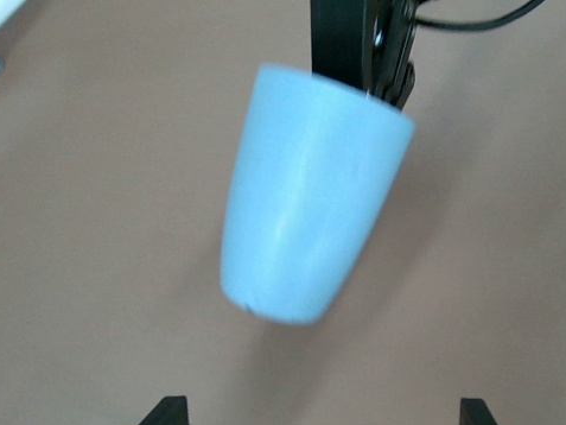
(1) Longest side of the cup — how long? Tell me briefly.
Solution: The object referred to as the cup is roughly 13 centimeters long.
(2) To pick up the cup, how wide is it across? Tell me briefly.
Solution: The width of the cup is 8 centimeters.
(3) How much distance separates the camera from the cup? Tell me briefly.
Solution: In camera coordinates, the cup has a depth of 24 centimeters.
